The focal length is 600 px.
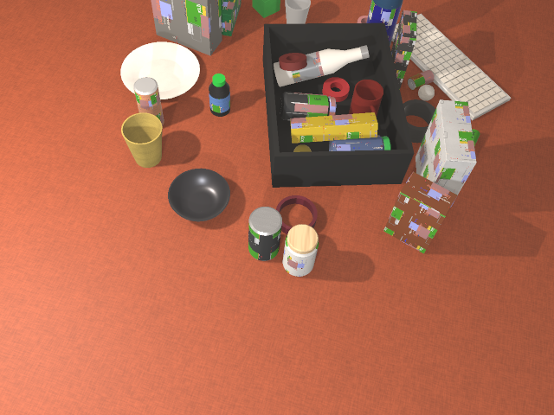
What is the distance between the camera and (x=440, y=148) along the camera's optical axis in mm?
1217

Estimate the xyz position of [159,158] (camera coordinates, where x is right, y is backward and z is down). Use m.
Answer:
(-0.269, -1.368, -0.112)

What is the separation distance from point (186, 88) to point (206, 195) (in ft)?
1.012

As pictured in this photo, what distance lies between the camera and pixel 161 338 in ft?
3.825

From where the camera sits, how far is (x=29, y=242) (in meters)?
1.258

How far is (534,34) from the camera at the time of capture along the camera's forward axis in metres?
1.666

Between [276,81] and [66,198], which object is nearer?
[66,198]

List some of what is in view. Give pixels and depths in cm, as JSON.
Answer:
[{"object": "cup", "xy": [297, 10], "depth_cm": 154.7}, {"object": "plate", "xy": [162, 67], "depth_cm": 152.7}, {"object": "ball", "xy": [426, 92], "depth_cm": 148.6}]

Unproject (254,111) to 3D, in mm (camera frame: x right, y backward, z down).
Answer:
(-54, -1473, -238)

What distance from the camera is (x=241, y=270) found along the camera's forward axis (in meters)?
1.250

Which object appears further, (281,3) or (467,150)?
(281,3)

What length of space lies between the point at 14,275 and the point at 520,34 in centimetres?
143.6

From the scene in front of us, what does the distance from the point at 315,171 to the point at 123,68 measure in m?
0.570

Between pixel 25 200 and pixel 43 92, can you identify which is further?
pixel 43 92

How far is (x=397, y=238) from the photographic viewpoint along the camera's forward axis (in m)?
1.304

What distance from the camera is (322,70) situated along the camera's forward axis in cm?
145.5

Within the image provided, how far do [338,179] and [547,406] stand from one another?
0.618 m

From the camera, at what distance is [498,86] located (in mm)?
1537
